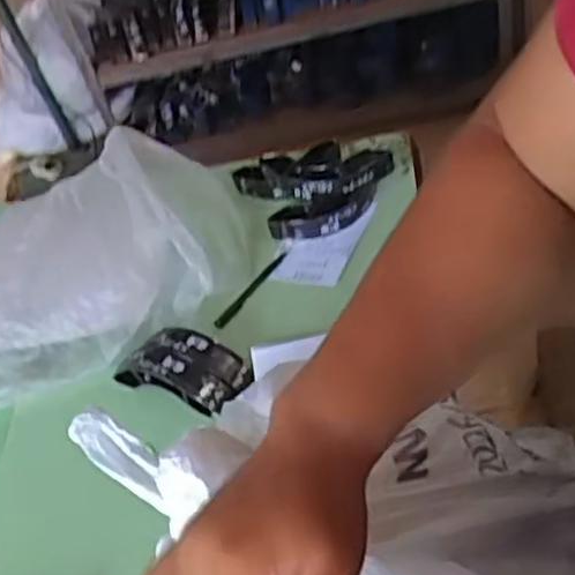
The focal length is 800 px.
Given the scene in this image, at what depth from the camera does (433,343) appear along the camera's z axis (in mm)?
403

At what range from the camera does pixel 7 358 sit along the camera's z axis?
0.99m

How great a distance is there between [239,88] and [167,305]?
1408 mm

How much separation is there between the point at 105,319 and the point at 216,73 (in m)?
1.55

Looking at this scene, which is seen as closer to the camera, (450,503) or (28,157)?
(450,503)

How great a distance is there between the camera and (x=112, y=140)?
1086 mm

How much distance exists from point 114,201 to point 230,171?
0.687ft

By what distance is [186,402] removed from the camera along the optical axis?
0.90 m

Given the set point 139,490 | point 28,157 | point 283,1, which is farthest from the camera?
point 28,157

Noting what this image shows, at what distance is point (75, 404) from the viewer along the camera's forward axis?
0.97m

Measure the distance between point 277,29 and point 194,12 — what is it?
0.747ft

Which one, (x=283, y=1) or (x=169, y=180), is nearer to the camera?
(x=169, y=180)

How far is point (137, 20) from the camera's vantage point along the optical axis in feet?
6.61

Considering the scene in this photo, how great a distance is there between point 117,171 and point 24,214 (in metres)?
0.14

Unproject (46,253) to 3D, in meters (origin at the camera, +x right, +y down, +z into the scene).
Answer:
(-0.305, -0.043, 1.003)

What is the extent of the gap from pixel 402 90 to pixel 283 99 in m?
0.32

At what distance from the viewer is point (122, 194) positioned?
3.389 ft

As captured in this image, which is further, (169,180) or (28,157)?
(28,157)

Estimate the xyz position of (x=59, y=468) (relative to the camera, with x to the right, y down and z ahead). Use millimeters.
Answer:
(-273, 216, 936)

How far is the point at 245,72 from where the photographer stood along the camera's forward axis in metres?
2.24

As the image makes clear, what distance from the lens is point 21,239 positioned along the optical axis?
101.7 centimetres

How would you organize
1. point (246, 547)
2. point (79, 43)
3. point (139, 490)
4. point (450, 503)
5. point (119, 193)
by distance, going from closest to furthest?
point (246, 547), point (139, 490), point (450, 503), point (119, 193), point (79, 43)

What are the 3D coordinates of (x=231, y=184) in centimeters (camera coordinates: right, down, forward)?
(-8.2, -15.0, 117.2)
